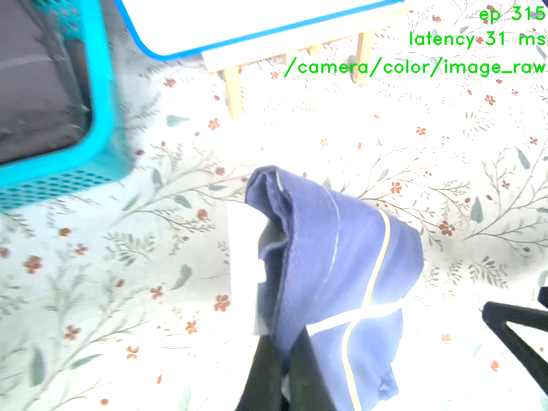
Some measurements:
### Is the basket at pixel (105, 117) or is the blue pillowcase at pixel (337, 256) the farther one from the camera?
the basket

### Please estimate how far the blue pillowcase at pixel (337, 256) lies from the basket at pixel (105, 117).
0.185 meters

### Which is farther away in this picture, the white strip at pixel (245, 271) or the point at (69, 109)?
the point at (69, 109)

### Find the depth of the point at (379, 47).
0.333 meters

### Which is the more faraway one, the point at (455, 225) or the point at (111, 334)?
the point at (455, 225)

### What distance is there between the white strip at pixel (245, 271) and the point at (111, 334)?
0.222 meters

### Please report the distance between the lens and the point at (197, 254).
0.249 meters

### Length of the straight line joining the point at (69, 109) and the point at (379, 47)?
0.383 meters

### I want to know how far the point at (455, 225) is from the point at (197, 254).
0.303 meters

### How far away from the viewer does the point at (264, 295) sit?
0.093 meters

